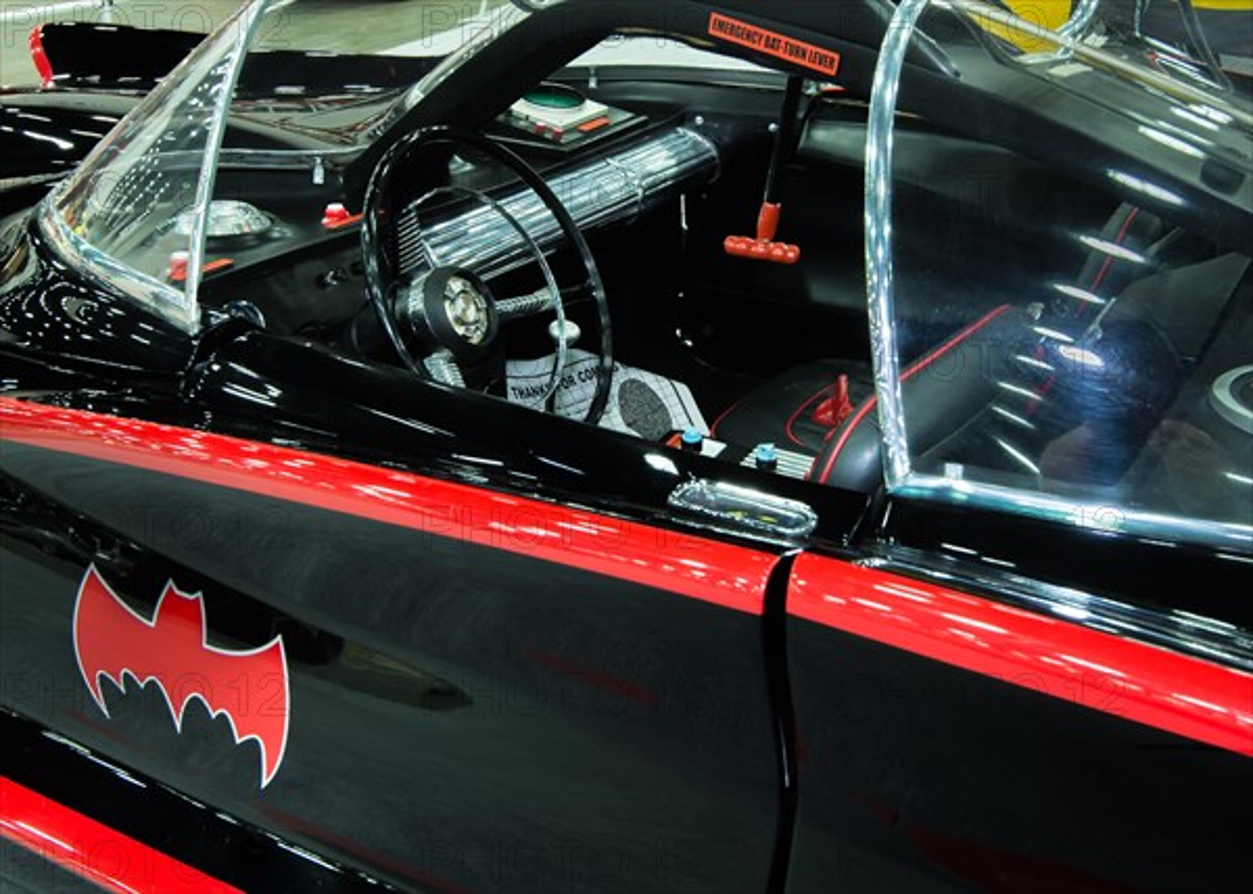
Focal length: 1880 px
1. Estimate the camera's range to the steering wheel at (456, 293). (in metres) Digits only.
2.285
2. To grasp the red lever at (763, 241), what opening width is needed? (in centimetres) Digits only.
11.8
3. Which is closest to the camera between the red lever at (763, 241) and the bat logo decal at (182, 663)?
bat logo decal
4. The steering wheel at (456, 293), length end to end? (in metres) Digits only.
0.403
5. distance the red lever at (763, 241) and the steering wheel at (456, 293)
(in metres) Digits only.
0.819
